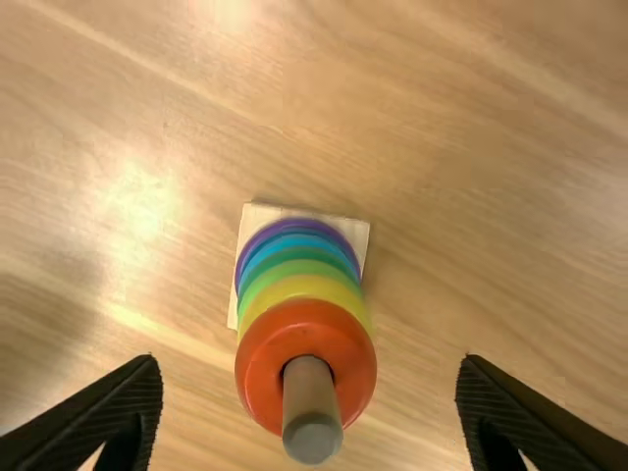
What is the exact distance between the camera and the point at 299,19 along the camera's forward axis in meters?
0.245

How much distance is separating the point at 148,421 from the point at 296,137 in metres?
0.202

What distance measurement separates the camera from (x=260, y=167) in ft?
0.844

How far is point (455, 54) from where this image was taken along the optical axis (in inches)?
9.93

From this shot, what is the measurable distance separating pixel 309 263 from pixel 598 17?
26.3cm

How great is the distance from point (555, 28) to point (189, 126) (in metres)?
0.253

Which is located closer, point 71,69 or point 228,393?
point 71,69

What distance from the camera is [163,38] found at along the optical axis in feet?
0.796

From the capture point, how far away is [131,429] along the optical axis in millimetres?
83

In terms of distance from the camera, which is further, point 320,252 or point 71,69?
point 71,69

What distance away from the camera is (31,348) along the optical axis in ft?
0.880

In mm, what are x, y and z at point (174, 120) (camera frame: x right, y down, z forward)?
(-88, -77, 250)

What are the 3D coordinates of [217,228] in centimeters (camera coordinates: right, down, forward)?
(-6.2, -0.6, 26.2)

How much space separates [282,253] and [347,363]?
0.070 meters

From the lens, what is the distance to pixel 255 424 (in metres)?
0.284

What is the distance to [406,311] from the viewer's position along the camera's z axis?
0.908 feet
